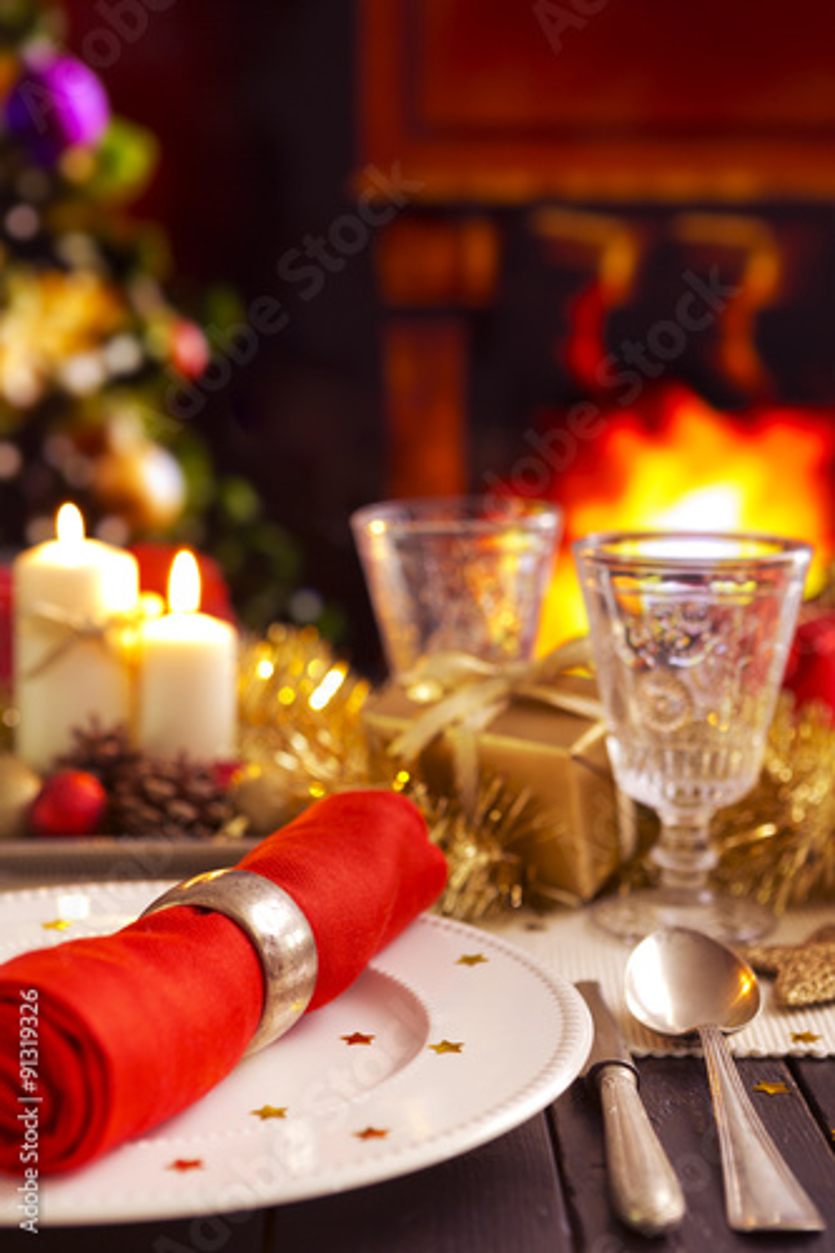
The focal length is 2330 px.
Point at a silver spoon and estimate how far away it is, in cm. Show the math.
Pixel: (710, 1011)
Opposite edges: (668, 930), (781, 1229)
Span in the image = sqrt((781 - 668)^2 + (1229 - 930)^2) = 320 px
Real span: about 14.1 cm
Depth = focal length * real span / span in the image = 2330 * 14.1 / 320 = 102.7 cm
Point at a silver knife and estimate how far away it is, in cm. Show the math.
Pixel: (630, 1131)
Opposite edges: (588, 981), (658, 1234)
Span in the image = sqrt((658 - 588)^2 + (1234 - 981)^2) = 263 px
Real span: about 10.2 cm
Depth = focal length * real span / span in the image = 2330 * 10.2 / 263 = 90.4 cm
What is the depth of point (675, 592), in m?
1.109
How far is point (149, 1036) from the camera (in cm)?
88.1
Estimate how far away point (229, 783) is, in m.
1.292
